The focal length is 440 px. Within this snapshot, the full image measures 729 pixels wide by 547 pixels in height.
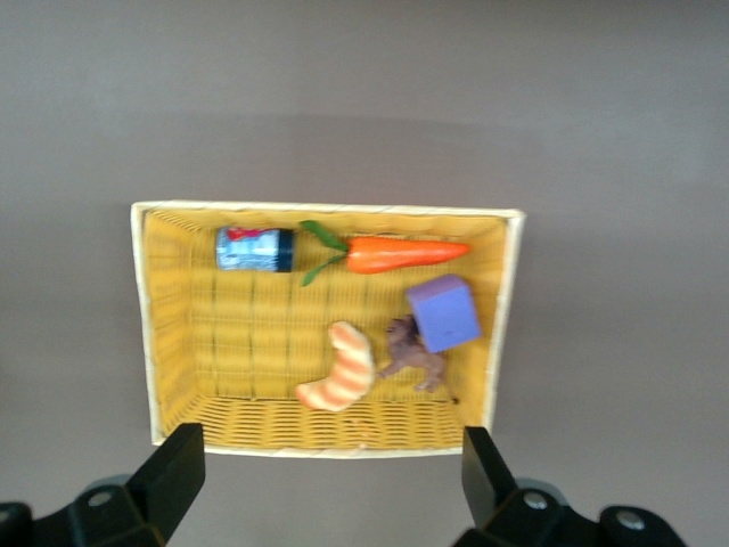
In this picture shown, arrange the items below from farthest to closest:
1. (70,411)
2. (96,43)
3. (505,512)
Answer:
(70,411) > (96,43) > (505,512)

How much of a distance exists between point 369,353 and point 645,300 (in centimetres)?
35.9

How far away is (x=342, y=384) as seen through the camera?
0.52m

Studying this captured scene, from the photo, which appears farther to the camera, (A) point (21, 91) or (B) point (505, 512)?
(A) point (21, 91)

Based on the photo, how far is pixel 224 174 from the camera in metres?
0.49

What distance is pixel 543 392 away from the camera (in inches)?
22.87

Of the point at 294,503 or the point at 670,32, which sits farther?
the point at 294,503

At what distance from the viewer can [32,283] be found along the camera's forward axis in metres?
0.51

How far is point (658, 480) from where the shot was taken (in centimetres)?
62.6

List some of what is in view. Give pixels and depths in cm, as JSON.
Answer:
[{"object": "yellow basket", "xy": [154, 331], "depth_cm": 47.0}]

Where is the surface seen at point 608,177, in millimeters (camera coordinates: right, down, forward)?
(285, -116, 517)

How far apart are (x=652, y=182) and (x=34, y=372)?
779 millimetres

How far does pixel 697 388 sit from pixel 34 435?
34.33 inches

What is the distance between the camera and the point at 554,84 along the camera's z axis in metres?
0.49

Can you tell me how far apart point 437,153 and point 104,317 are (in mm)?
436

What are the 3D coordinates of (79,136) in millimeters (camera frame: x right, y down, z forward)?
(-310, -150, 470)

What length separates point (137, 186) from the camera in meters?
0.49

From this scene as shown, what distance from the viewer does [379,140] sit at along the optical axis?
19.31 inches
